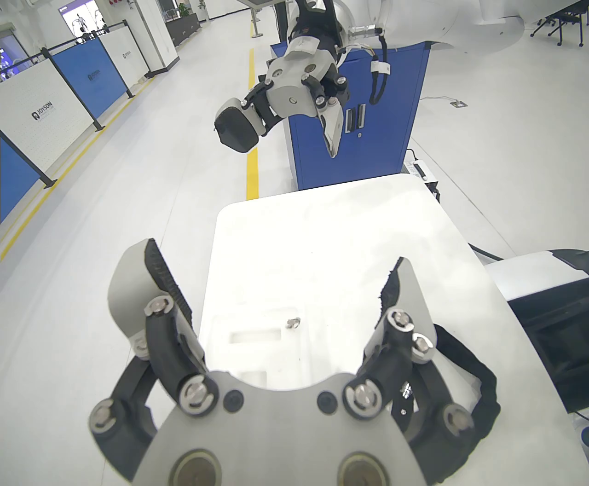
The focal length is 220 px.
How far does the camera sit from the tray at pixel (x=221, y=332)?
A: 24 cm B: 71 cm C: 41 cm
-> C
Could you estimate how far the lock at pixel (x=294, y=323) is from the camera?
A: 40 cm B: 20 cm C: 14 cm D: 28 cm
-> A
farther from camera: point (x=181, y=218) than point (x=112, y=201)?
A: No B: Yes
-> A
